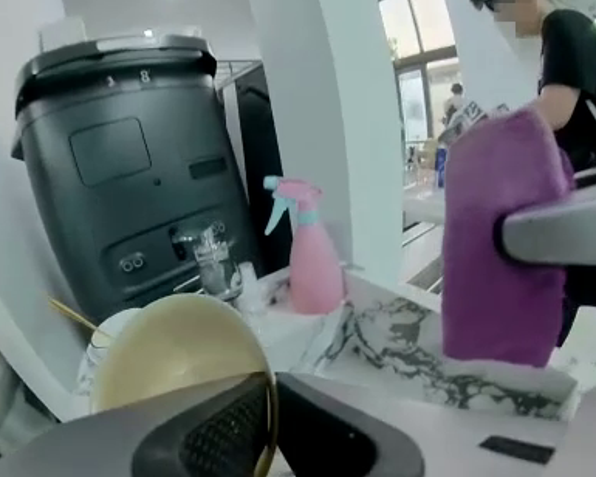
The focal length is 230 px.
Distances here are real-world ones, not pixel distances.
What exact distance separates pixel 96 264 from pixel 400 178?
0.740m

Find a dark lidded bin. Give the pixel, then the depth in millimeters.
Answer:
(126, 172), 417 millimeters

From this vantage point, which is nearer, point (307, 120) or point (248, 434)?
point (248, 434)

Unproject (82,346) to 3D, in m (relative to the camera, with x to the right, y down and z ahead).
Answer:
(-0.707, 0.348, 0.535)

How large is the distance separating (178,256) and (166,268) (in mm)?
43

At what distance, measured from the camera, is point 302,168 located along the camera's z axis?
574mm

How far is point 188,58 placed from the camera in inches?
17.91

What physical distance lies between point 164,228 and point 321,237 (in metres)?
0.377

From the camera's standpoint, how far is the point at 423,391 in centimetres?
29.5

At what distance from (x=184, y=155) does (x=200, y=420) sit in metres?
0.575

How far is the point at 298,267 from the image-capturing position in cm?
34.4

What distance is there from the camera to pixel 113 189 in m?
0.405

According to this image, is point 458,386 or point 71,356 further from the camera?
point 71,356

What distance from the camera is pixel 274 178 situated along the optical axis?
0.297m

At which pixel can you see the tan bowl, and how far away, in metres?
[169,350], 0.116 metres

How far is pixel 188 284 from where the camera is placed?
547 mm

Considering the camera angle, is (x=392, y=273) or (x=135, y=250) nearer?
(x=135, y=250)

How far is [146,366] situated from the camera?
0.111 meters

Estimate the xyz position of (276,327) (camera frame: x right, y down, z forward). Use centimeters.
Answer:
(-3.1, 13.2, 33.0)
